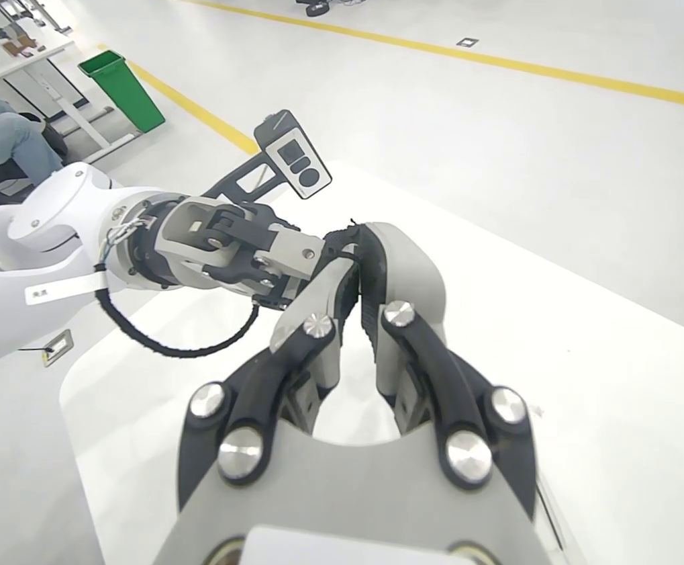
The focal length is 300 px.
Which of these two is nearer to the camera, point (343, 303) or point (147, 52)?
point (343, 303)

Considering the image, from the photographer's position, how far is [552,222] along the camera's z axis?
1156mm

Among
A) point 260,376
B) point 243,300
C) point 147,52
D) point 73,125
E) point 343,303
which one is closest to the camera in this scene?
point 260,376

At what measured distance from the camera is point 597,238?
42.61 inches

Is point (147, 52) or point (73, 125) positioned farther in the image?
point (147, 52)

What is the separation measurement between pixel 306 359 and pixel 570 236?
1.390 metres

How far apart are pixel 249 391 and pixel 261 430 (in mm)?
10

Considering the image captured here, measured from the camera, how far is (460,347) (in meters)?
0.378

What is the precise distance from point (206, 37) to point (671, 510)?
14.726 feet

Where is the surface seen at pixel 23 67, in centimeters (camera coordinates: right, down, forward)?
(-187.3, -127.6, 169.6)

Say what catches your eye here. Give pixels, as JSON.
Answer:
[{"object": "zip tie", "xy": [350, 226]}]

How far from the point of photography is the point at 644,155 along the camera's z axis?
3.875 feet

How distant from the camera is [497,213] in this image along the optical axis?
4.072ft

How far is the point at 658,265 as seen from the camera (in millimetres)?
989

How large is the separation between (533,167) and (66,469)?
223.3cm

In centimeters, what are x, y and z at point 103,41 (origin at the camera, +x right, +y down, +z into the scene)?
(-317.7, -321.6, 374.2)

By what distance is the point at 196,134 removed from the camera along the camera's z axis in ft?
6.958

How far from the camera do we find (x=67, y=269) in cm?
23.0
